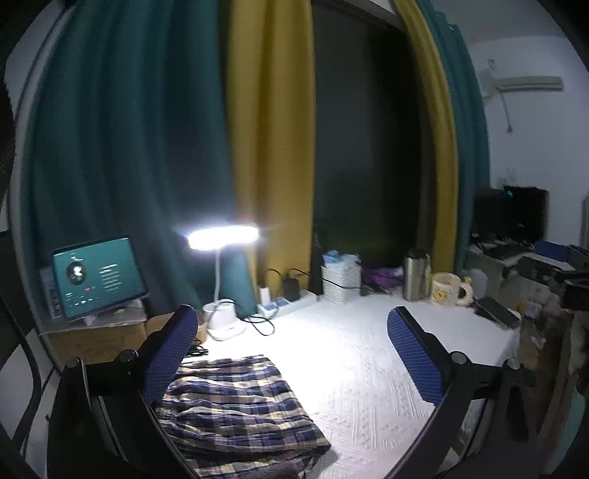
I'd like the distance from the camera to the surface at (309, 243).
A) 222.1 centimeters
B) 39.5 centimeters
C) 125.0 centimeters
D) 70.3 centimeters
D) 70.3 centimeters
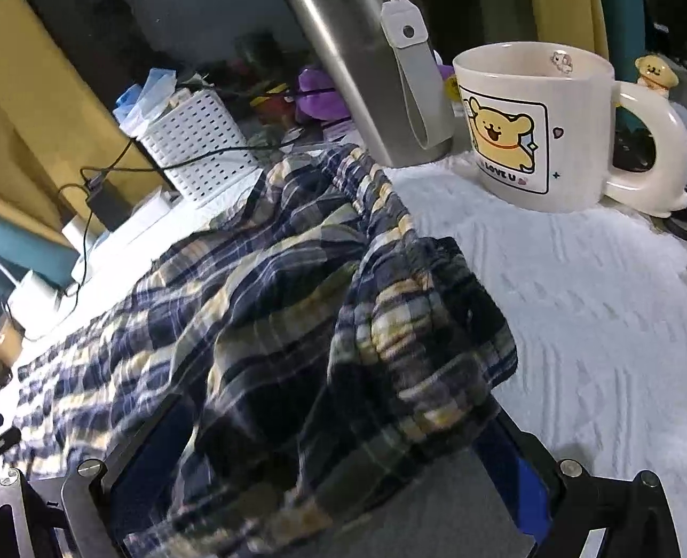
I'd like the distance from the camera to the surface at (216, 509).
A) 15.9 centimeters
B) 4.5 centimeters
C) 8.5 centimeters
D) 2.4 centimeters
C) 8.5 centimeters
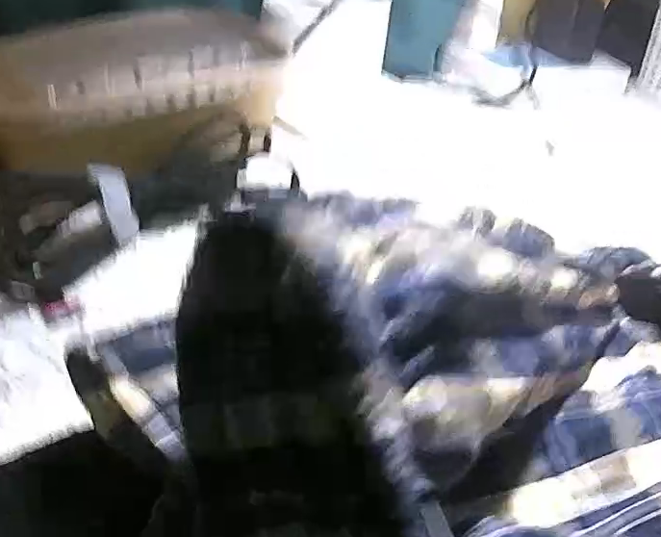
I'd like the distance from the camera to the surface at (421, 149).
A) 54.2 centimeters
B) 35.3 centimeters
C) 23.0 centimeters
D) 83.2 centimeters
B) 35.3 centimeters
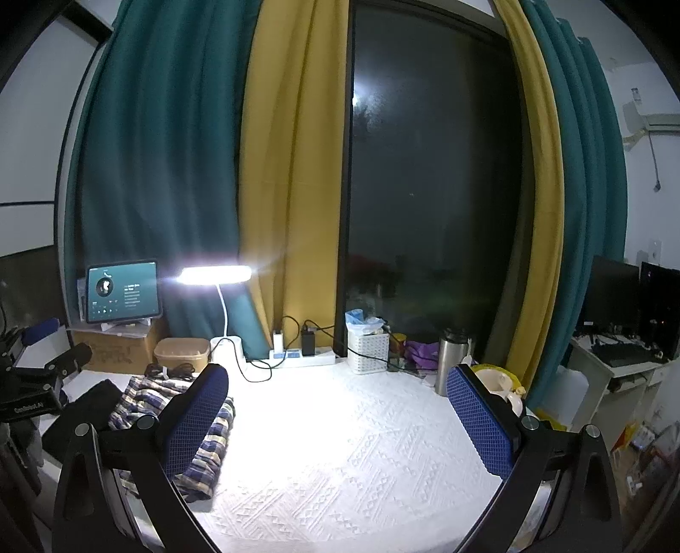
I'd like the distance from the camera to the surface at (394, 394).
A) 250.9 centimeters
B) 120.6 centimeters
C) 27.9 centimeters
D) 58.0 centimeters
D) 58.0 centimeters
